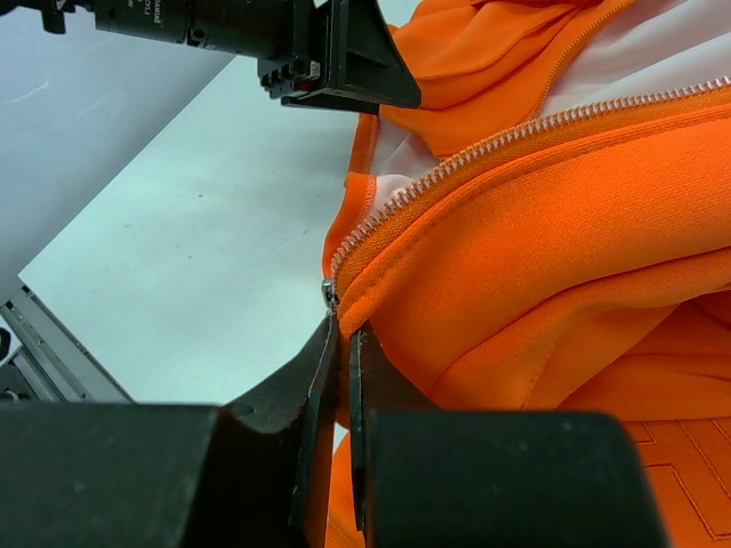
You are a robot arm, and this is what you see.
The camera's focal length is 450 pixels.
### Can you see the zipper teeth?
yes

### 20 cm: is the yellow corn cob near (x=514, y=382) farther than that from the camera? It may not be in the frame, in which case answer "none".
none

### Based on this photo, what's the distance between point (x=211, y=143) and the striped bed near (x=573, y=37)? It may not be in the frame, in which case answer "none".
none

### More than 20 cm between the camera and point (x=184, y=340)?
yes

